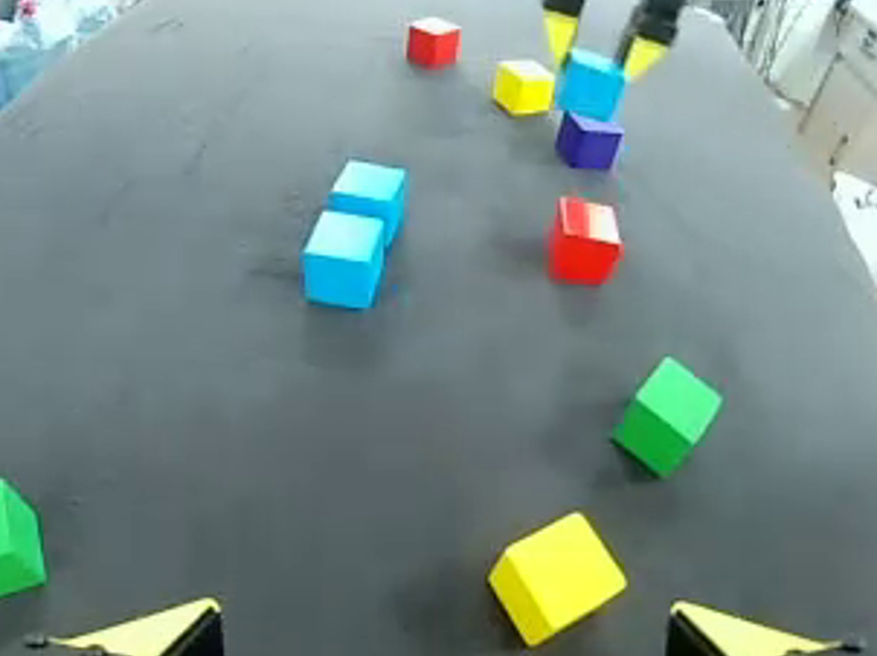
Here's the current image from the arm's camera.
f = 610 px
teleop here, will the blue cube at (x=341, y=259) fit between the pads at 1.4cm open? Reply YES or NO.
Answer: NO
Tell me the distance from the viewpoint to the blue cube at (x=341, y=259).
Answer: 25.4cm from the camera.
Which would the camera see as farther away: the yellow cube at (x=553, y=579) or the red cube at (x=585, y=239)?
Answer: The red cube is farther.
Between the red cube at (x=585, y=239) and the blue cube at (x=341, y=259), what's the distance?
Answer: Just about 11.7cm.
